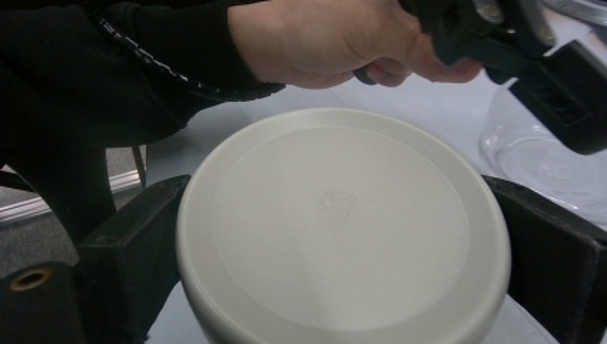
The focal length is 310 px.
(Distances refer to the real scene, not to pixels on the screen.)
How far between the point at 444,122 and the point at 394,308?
0.278 m

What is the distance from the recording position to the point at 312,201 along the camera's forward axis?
0.077 meters

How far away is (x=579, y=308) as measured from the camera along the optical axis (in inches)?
2.39

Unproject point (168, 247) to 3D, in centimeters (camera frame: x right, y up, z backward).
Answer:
(-3.2, -1.8, -7.5)

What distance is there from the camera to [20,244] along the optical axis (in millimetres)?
1055

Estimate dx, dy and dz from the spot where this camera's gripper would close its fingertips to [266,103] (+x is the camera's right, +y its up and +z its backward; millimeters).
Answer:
(-49, 81, -233)

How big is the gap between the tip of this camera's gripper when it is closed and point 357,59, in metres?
0.093

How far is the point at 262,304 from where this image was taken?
0.198 feet

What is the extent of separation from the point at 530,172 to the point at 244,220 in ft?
0.848

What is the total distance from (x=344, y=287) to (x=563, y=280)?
0.148ft

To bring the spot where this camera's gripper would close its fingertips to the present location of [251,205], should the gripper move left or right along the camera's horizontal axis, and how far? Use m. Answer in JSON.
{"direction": "left", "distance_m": 0.021}

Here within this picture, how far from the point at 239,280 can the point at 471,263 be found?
4.9 centimetres

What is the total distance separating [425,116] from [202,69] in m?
0.215

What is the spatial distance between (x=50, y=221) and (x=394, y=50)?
137.4 cm

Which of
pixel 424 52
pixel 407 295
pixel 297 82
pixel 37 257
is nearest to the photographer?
pixel 407 295

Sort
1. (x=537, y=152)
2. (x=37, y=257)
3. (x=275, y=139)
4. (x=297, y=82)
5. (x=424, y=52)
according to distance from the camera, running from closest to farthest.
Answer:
(x=275, y=139), (x=424, y=52), (x=297, y=82), (x=537, y=152), (x=37, y=257)

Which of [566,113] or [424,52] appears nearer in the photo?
[566,113]

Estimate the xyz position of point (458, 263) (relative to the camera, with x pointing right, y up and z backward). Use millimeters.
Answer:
(33, -20, -66)

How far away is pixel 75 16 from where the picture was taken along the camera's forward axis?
0.209 meters

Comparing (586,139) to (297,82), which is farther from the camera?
(297,82)

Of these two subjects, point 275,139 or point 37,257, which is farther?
point 37,257

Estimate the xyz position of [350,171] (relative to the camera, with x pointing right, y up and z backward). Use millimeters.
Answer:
(13, 0, -83)

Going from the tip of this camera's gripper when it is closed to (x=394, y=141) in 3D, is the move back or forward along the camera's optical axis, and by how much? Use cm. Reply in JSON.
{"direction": "back", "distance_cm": 2.3}

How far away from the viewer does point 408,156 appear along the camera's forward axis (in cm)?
8.6

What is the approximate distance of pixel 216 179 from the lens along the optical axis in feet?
0.263

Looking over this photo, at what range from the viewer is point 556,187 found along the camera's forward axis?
232mm

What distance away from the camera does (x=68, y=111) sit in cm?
22.8
